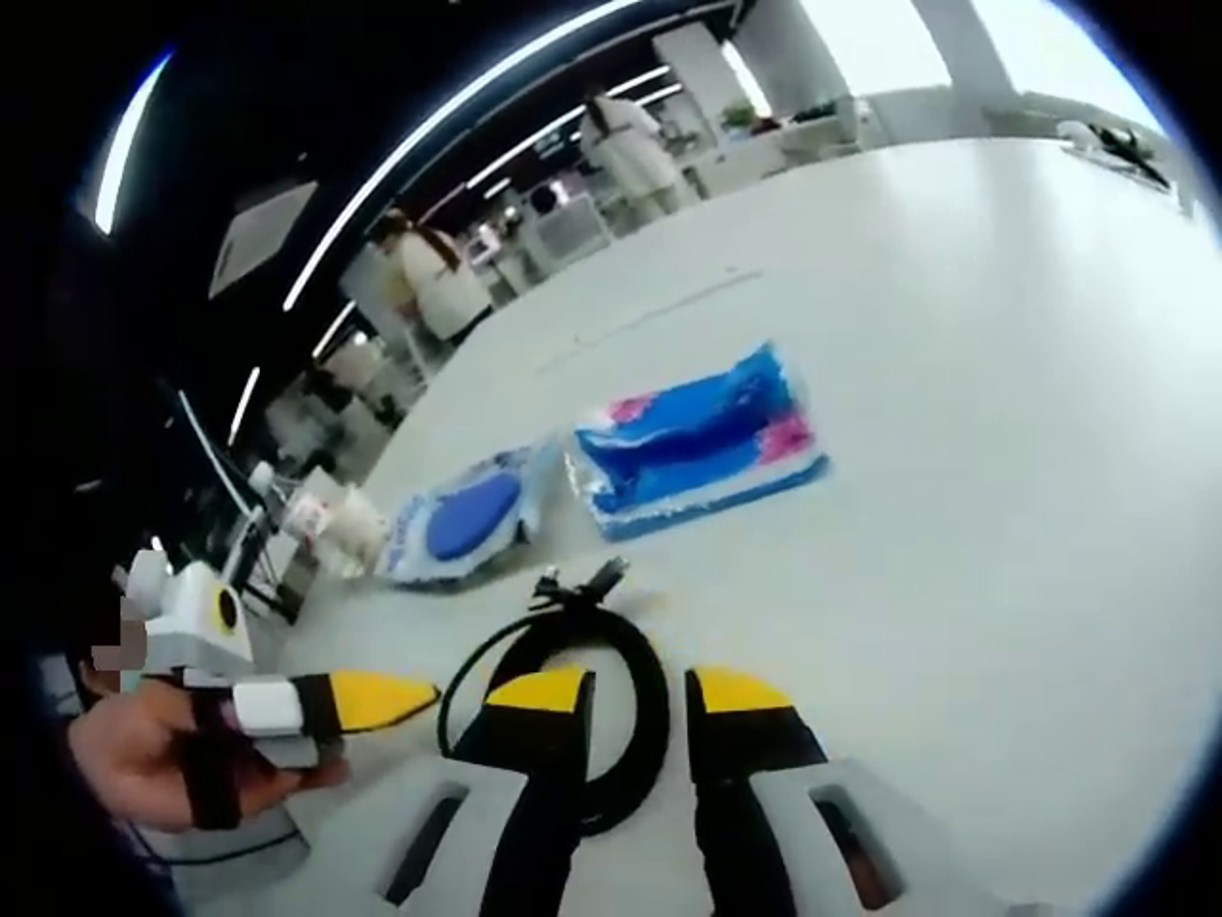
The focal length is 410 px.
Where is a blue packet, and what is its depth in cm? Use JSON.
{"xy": [697, 438], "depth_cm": 21.4}
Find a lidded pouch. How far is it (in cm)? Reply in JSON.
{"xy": [457, 522], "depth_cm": 30.5}
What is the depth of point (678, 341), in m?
0.334
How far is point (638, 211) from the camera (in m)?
2.235
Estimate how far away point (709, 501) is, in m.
0.196
